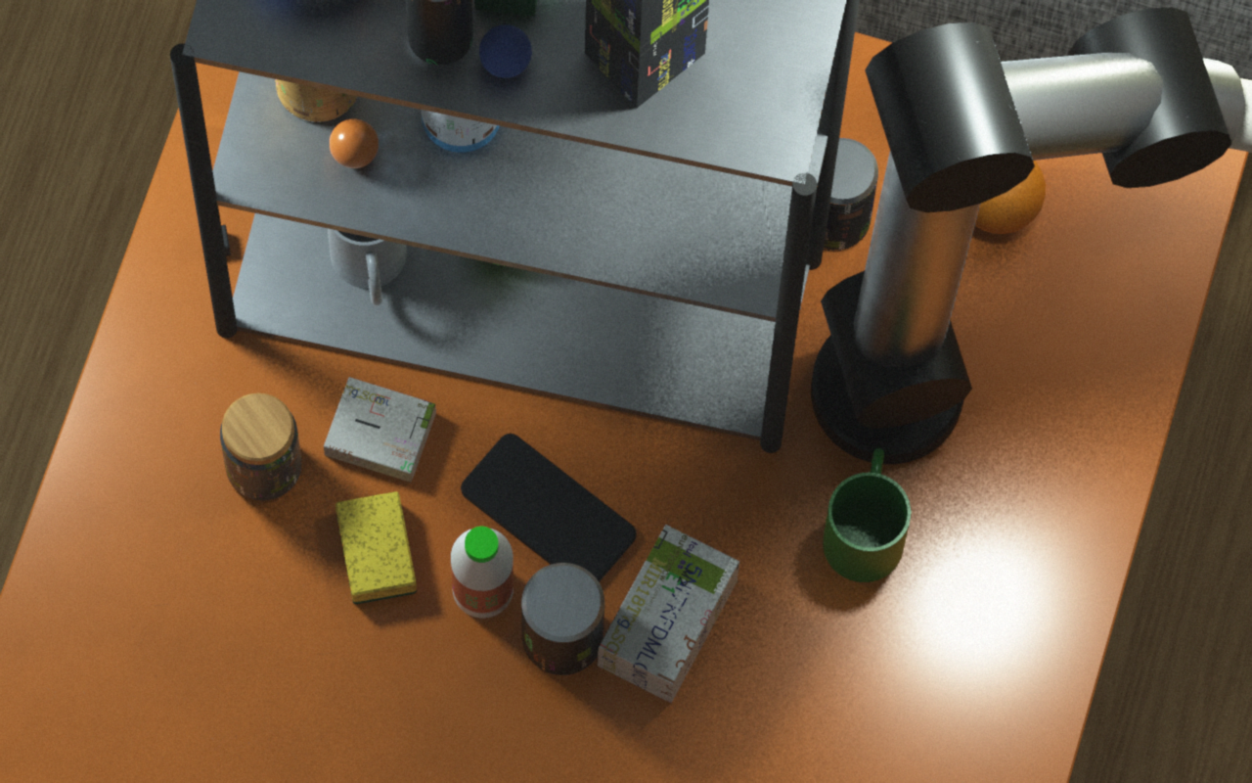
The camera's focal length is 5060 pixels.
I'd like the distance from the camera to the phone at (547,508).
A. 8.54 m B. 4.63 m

B

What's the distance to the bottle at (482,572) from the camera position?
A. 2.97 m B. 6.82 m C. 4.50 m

C

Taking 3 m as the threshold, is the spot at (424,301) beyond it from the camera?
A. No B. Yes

B

